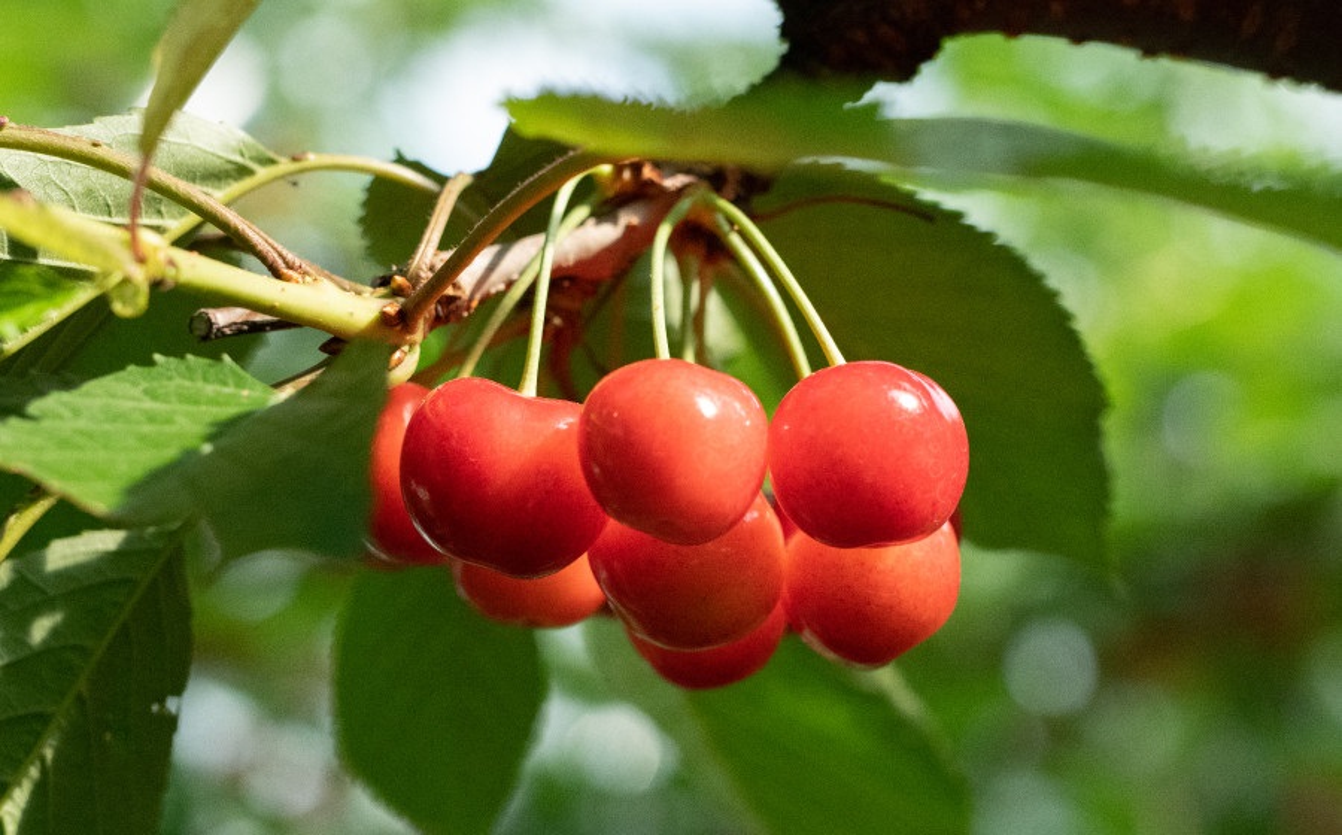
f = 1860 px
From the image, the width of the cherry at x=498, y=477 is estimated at one inch.
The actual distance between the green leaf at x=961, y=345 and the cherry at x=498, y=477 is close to four inches.
